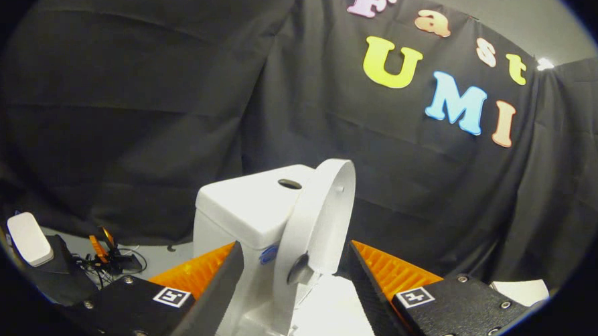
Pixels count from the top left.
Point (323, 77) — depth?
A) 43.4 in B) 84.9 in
A
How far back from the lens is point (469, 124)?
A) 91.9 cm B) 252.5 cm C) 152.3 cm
A
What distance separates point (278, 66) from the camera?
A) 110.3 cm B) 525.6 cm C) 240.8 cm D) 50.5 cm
A
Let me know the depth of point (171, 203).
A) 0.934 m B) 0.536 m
A
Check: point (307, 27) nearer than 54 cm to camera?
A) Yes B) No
B
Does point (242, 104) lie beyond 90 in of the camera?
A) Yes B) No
B
